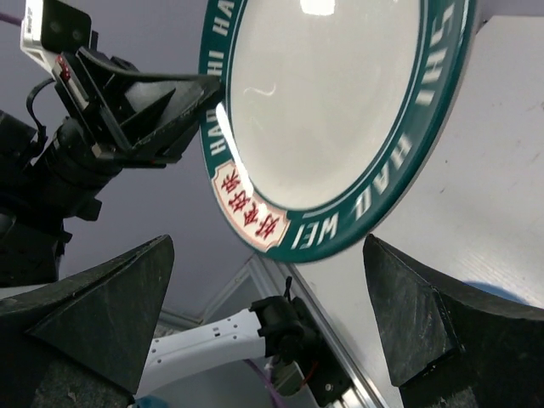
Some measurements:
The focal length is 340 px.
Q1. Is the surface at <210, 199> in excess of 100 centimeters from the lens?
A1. no

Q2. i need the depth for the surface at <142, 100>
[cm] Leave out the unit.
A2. 25.5

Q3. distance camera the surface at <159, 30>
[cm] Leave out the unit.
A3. 54.6

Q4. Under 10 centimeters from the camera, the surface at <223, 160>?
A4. no

